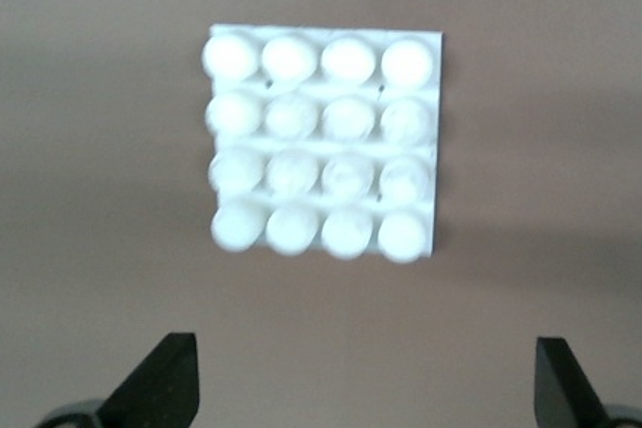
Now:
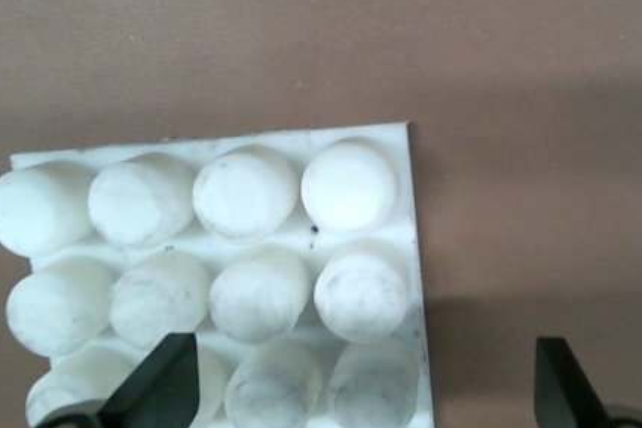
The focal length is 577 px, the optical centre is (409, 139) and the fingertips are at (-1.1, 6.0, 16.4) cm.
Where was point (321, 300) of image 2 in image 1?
[384, 123]
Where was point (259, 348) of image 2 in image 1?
[346, 147]
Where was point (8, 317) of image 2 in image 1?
[205, 116]
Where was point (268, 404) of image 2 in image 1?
[347, 178]
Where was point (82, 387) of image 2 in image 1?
[246, 158]
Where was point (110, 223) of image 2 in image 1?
[276, 67]
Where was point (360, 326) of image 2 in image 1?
[405, 137]
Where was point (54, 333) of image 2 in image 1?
[235, 125]
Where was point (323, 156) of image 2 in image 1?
[394, 45]
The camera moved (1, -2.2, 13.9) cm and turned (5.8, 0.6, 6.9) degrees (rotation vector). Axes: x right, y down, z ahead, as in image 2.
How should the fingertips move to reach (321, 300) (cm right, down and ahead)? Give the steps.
In image 1: (384, 123)
Lens distortion: small
With the camera's turn undone = (384, 123) rotated by (-5.8, -0.6, -6.9) degrees = (380, 185)
Parallax in y = 185 - 300 = -115 px
Pixels from centre = 185 - 139 = 46 px
Depth = (focal length * move down - pixels from centre * move ahead) / parallax = (577 * (-2.2) - 46 * 13.9) / (-115) = (-1269.4 - 639.4) / (-115) = -1908.8 / (-115) = 16.6 cm
Right of the camera = (x - centre x) * depth / focal length = (321 - 409) * 16.6 / 577 = -2.5 cm
Down from the camera = (y - centre y) * depth / focal length = (300 - 139) * 16.6 / 577 = 4.6 cm
Offset = (right, down, depth) - fingertips = (-2.5, 4.6, 16.6) - (-1.1, 6.0, 16.4) = (-1.4, -1.4, 0.2) cm
Would closing now pinch that exact spot? maybe
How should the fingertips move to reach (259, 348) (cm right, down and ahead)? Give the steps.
In image 1: (346, 147)
Lens distortion: small
With the camera's turn undone = (346, 147) rotated by (-5.8, -0.6, -6.9) degrees = (344, 214)
Parallax in y = 214 - 348 = -134 px
Pixels from centre = 214 - 139 = 75 px
Depth = (focal length * move down - pixels from centre * move ahead) / parallax = (577 * (-2.2) - 75 * 13.9) / (-134) = (-1269.4 - 1042.5) / (-134) = -2311.9 / (-134) = 17.3 cm
Right of the camera = (x - centre x) * depth / focal length = (259 - 409) * 17.3 / 577 = -4.5 cm
Down from the camera = (y - centre y) * depth / focal length = (348 - 139) * 17.3 / 577 = 6.3 cm
Offset = (right, down, depth) - fingertips = (-4.5, 6.3, 17.3) - (-1.1, 6.0, 16.4) = (-3.4, 0.3, 0.9) cm
Would closing now pinch that exact spot? maybe
